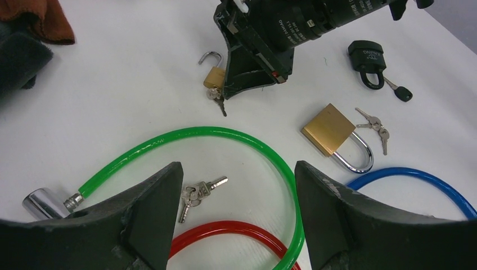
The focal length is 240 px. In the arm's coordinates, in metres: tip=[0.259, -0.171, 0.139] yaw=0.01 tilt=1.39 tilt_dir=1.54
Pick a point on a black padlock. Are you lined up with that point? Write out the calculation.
Black padlock: at (365, 50)
Going straight down, the gripper lands at: (216, 210)
Offset right in the image ≈ 0.233 m
Offset up in the image ≈ 0.259 m
Image right, in the arm's axes = (cos(yaw), sin(yaw)) = (cos(0.01), sin(0.01)) = (1.000, 0.010)
Image up, in the arm's axes = (-sin(yaw), cos(yaw)) = (-0.010, 1.000)
Move = offset right × image right + offset up × image up = 0.233 × (1.000, 0.010) + 0.259 × (-0.010, 1.000) = (0.230, 0.261) m
Target = tip + move = (0.259, -0.171) + (0.230, 0.261) = (0.489, 0.090) m
Distance to move = √(0.230² + 0.261²) = 0.348 m
Lined up (within 0.02 m)? 0.348 ≥ 0.02, so no
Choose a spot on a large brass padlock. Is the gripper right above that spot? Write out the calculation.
Large brass padlock: at (328, 129)
Going straight down, the gripper lands at: (216, 210)
Offset right in the image ≈ 0.143 m
Offset up in the image ≈ 0.106 m
Image right, in the arm's axes = (cos(yaw), sin(yaw)) = (cos(0.01), sin(0.01)) = (1.000, 0.010)
Image up, in the arm's axes = (-sin(yaw), cos(yaw)) = (-0.010, 1.000)
Move = offset right × image right + offset up × image up = 0.143 × (1.000, 0.010) + 0.106 × (-0.010, 1.000) = (0.142, 0.107) m
Target = tip + move = (0.259, -0.171) + (0.142, 0.107) = (0.401, -0.064) m
Distance to move = √(0.142² + 0.107²) = 0.178 m
Lined up (within 0.02 m)? 0.178 ≥ 0.02, so no
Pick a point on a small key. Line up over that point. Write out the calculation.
Small key: at (383, 131)
Going straight down, the gripper lands at: (216, 210)
Offset right in the image ≈ 0.243 m
Offset up in the image ≈ 0.121 m
Image right, in the arm's axes = (cos(yaw), sin(yaw)) = (cos(0.01), sin(0.01)) = (1.000, 0.010)
Image up, in the arm's axes = (-sin(yaw), cos(yaw)) = (-0.010, 1.000)
Move = offset right × image right + offset up × image up = 0.243 × (1.000, 0.010) + 0.121 × (-0.010, 1.000) = (0.242, 0.123) m
Target = tip + move = (0.259, -0.171) + (0.242, 0.123) = (0.501, -0.048) m
Distance to move = √(0.242² + 0.123²) = 0.271 m
Lined up already (within 0.02 m)? 0.271 ≥ 0.02, so no
